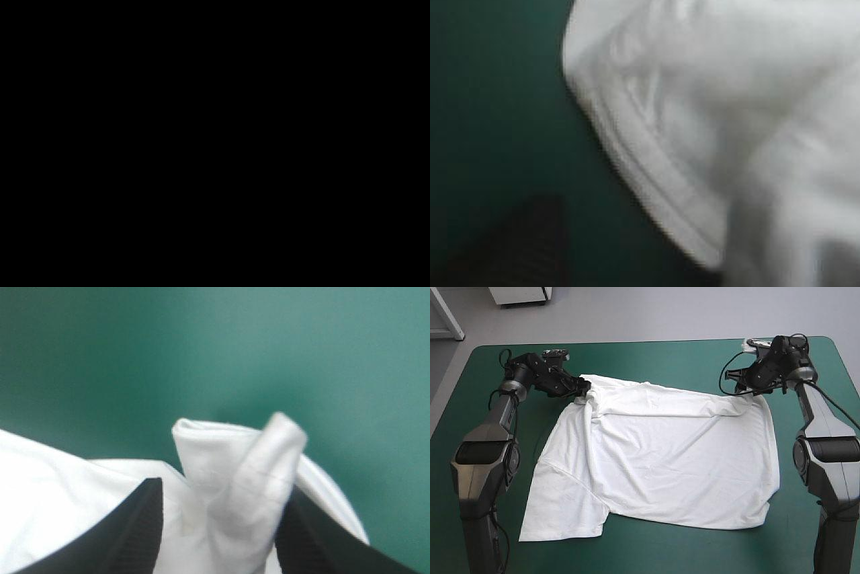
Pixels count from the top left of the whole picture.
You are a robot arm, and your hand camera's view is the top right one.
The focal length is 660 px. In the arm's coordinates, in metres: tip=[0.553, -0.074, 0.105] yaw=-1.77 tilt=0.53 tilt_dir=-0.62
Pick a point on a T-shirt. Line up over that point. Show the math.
T-shirt: pixel (835, 16)
Spot straight below the gripper: (725, 237)
Offset right in the picture ≈ 0.021 m
Offset up in the picture ≈ 0.041 m
Picture right, in the arm's axes = (cos(yaw), sin(yaw)) = (cos(-1.77), sin(-1.77)) = (-0.198, -0.980)
Picture up, in the arm's axes = (-sin(yaw), cos(yaw)) = (0.980, -0.198)
Move = offset right × picture right + offset up × picture up = 0.021 × (-0.198, -0.980) + 0.041 × (0.980, -0.198) = (0.036, -0.029) m
New position = tip + move = (0.553, -0.074) + (0.036, -0.029) = (0.589, -0.103) m
Length of the move = √(0.036² + (-0.029)²) = 0.046 m
Lined up to begin with (within 0.02 m)? 0.046 ≥ 0.02, so no
